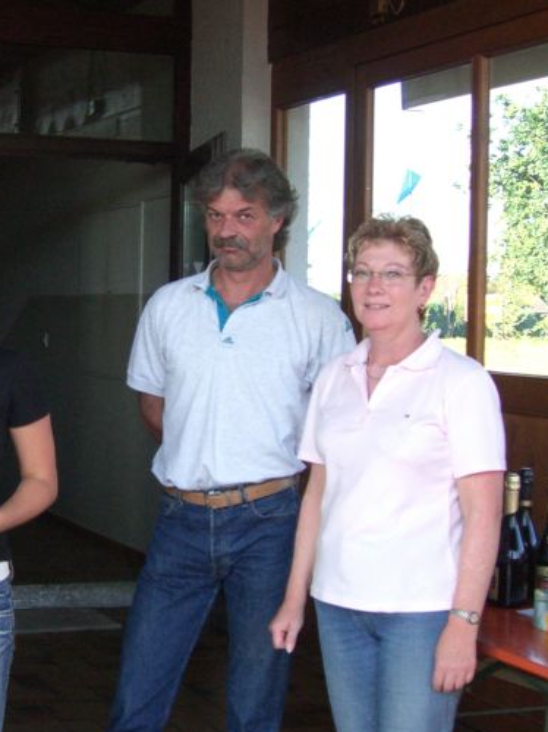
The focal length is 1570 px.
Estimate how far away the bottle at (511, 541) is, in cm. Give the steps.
Edges: (517, 473), (499, 608)
Actual size ≈ 31.5 cm
Size in pixels = √((517 − 499)² + (608 − 473)²) = 136 px
Distance from the camera = focal length × actual size ÷ size in pixels = 1570 × 31.5 ÷ 136 = 363.6 cm
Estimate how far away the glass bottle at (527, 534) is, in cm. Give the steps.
Edges: (521, 468), (532, 598)
Actual size ≈ 30.8 cm
Size in pixels = √((532 − 521)² + (598 − 468)²) = 130 px
Distance from the camera = focal length × actual size ÷ size in pixels = 1570 × 30.8 ÷ 130 = 372.0 cm
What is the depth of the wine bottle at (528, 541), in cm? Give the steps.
Edges: (522, 468), (531, 598)
Actual size ≈ 30.8 cm
Size in pixels = √((531 − 522)² + (598 − 468)²) = 130 px
Distance from the camera = focal length × actual size ÷ size in pixels = 1570 × 30.8 ÷ 130 = 372.0 cm
